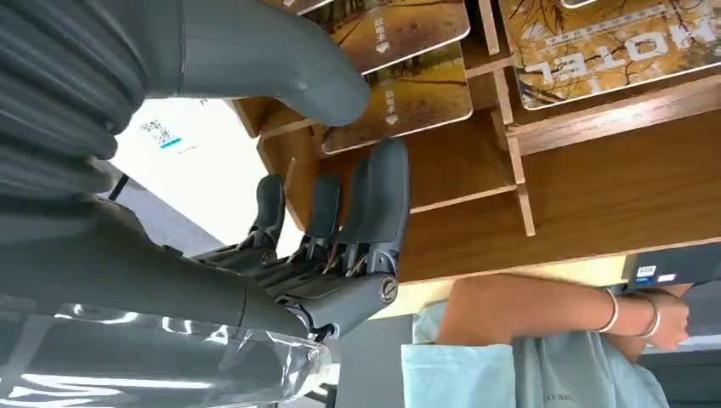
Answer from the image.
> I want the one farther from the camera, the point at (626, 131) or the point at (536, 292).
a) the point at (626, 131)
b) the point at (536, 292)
b
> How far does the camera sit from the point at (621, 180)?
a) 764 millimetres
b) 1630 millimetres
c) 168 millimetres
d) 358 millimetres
c
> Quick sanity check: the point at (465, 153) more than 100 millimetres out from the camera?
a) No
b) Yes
b
